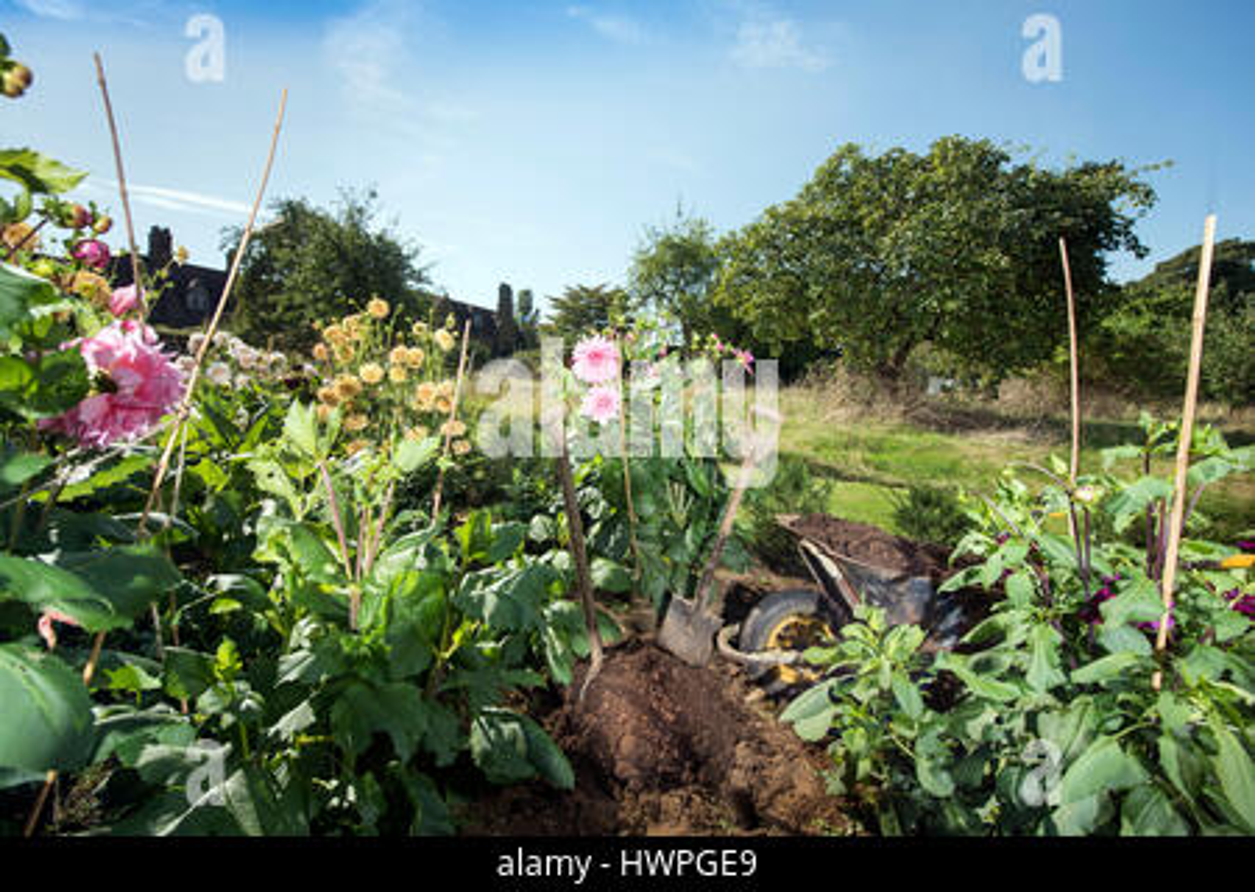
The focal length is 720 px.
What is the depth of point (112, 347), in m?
1.394
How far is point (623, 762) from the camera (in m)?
2.159
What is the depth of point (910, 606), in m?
2.464
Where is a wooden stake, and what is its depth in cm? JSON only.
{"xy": [1186, 439], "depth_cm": 149.4}
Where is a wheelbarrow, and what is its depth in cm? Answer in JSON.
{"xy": [832, 611], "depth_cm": 272.6}
